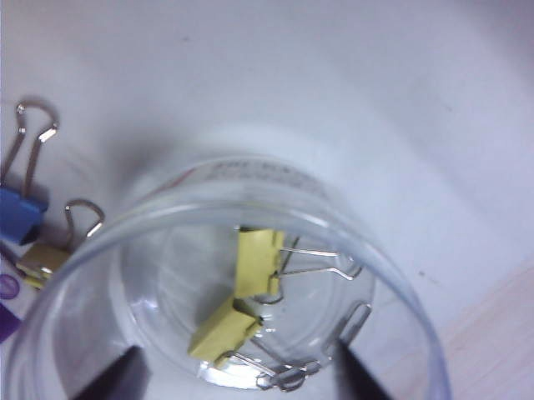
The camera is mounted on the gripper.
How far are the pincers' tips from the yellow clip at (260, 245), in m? Around 0.045 meters, I'd say.
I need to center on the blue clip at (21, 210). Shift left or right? Hmm, left.
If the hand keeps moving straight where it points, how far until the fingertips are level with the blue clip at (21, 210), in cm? Roughly 4.9 centimeters ahead of the tips.
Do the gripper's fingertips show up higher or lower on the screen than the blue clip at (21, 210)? The gripper's fingertips are lower in the photo.
